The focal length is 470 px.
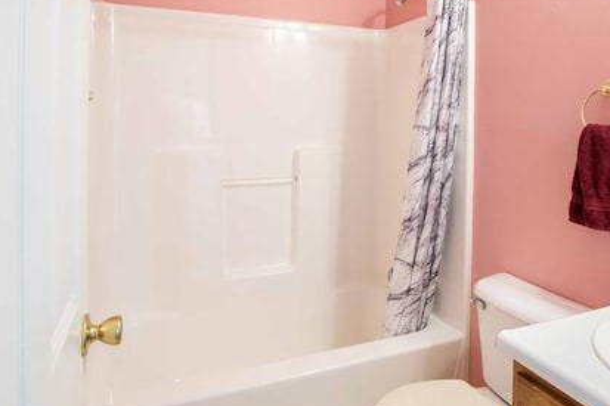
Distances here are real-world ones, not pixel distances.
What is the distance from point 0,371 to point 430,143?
5.47 feet

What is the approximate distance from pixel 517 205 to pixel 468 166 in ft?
0.97

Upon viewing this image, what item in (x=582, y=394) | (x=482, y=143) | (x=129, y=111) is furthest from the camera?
(x=129, y=111)

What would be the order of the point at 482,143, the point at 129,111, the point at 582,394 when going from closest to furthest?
the point at 582,394
the point at 482,143
the point at 129,111

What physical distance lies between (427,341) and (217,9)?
6.07 feet

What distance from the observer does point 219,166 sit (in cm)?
236

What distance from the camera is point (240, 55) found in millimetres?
2346

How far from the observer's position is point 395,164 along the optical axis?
2464 millimetres

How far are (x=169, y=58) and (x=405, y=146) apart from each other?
121cm

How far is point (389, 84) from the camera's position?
2522mm

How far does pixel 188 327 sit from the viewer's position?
2.36 metres

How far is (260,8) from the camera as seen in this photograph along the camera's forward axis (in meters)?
2.41

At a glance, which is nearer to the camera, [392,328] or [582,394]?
[582,394]

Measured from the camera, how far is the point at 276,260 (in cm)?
253

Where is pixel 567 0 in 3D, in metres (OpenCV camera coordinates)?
(0.85, -0.66, 1.43)

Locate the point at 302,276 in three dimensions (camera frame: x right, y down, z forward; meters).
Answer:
(-0.01, 0.40, 2.56)

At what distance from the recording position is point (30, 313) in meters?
0.55

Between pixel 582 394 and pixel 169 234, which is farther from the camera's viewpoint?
pixel 169 234

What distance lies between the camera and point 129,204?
224 cm

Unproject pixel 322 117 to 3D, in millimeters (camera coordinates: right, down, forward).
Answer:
(103, -464, 2525)

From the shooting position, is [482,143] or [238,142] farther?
[238,142]

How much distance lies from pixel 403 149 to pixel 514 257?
2.84ft

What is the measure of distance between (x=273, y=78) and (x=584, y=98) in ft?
4.89
